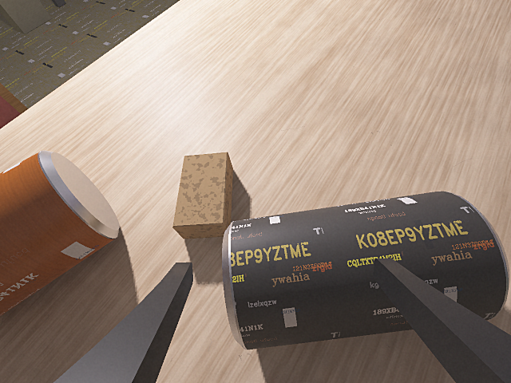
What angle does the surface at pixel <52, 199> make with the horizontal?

Approx. 38°

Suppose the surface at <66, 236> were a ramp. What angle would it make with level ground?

Approx. 71°

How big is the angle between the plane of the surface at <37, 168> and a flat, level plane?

Approx. 4°

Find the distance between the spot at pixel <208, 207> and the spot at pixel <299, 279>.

Approx. 9.2 centimetres

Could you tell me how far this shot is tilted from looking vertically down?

Approx. 32°

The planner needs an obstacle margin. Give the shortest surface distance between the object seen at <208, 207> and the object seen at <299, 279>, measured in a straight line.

Approx. 1.4 centimetres

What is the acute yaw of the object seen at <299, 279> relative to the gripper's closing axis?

Approx. 5°

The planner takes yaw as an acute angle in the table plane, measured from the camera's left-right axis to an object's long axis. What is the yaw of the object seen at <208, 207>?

Approx. 89°

